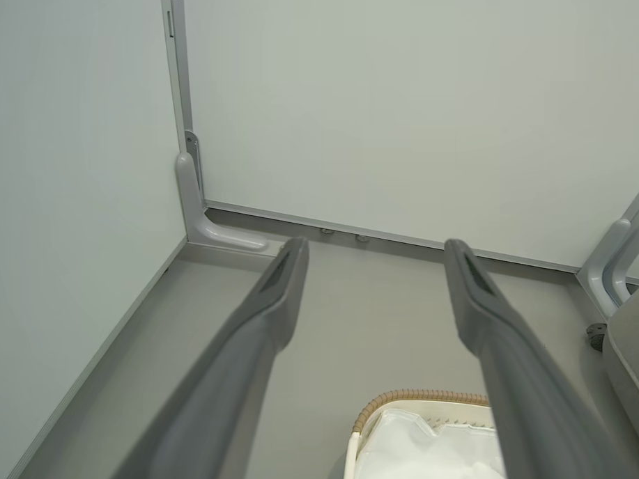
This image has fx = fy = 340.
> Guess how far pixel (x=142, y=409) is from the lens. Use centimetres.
53 cm
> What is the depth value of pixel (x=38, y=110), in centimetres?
33 cm
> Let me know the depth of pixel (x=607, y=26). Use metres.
0.48 m
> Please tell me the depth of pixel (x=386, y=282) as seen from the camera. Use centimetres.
77 cm
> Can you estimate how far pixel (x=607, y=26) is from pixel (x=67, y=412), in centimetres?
103 cm
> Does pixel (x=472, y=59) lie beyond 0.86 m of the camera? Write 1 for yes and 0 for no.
0
